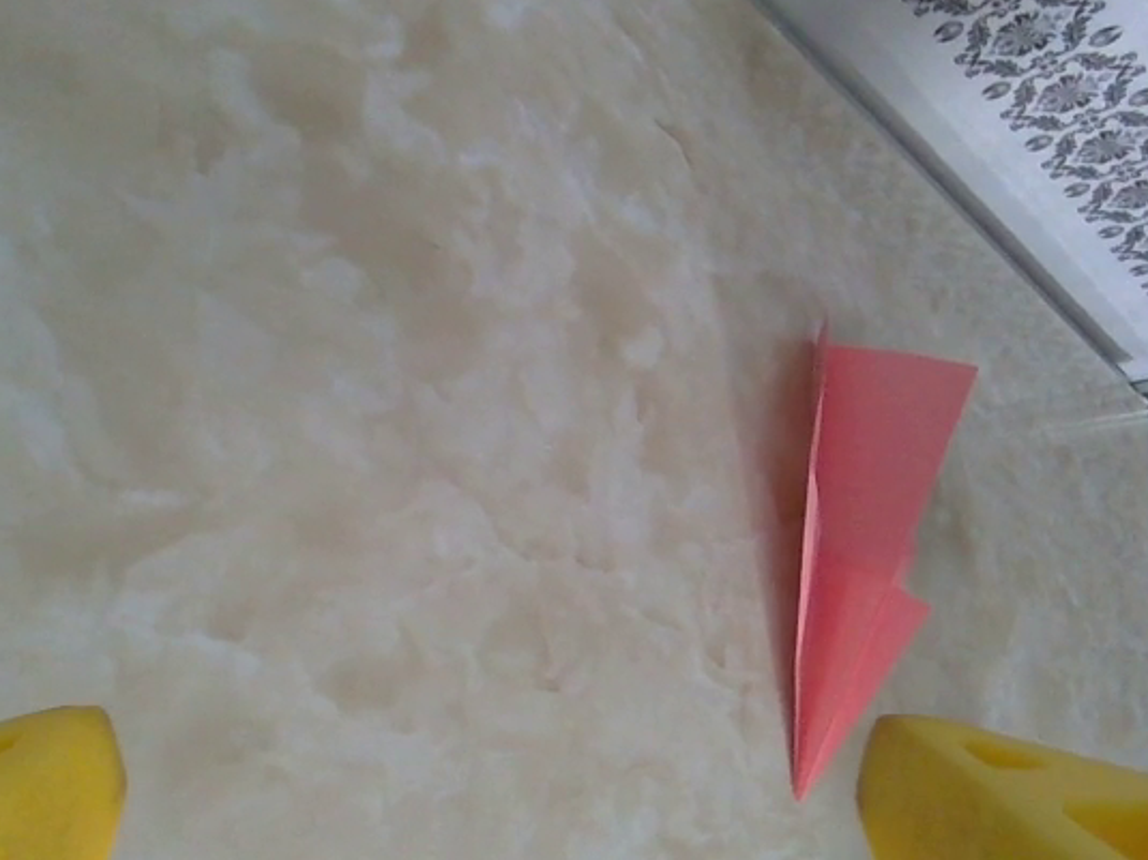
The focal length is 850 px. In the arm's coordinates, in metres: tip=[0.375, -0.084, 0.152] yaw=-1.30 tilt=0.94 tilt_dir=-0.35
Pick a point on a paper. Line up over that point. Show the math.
Paper: pixel (891, 406)
Where the gripper would land: (121, 706)
Offset right in the image: about 0.282 m
Offset up in the image: about 0.119 m
Image right, in the arm's axes = (cos(yaw), sin(yaw)) = (cos(-1.30), sin(-1.30)) = (0.267, -0.964)
Image up, in the arm's axes = (-sin(yaw), cos(yaw)) = (0.964, 0.267)
Move = offset right * image right + offset up * image up = 0.282 * (0.267, -0.964) + 0.119 * (0.964, 0.267) = (0.190, -0.240) m
New position = tip + move = (0.375, -0.084) + (0.190, -0.240) = (0.565, -0.324) m
Distance to move = sqrt(0.190^2 + (-0.240)^2) = 0.306 m
Lined up before the move (within 0.02 m)? 0.306 >= 0.02, so no
